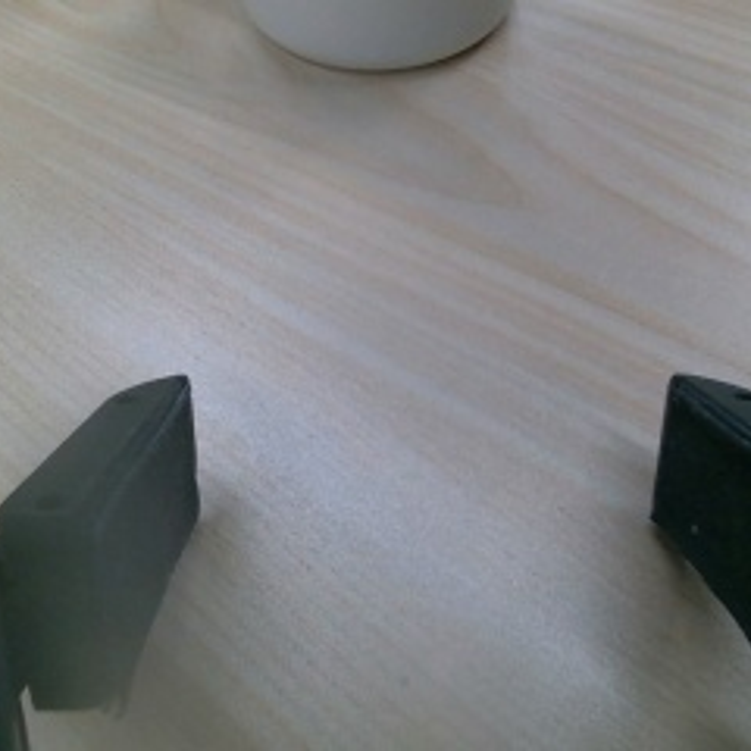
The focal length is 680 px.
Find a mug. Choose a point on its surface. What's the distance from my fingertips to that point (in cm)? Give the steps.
Where the fingertips would meet: at (421, 427), depth ~ 11.2 cm
Mug: at (367, 35), depth ~ 15.3 cm
Forward = object depth - fingertip depth = 15.3 - 11.2 = 4.1 cm
Right of the fingertips ~ -0.9 cm
Down from the fingertips ~ -8.6 cm
Distance = sqrt(forward**2 + right**2 + down**2) = sqrt(4.1**2 + (-0.9)**2 + (-8.6)**2) = 9.6 cm
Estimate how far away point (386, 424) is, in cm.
11.6
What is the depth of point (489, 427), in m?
0.115
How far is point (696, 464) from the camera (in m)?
0.081
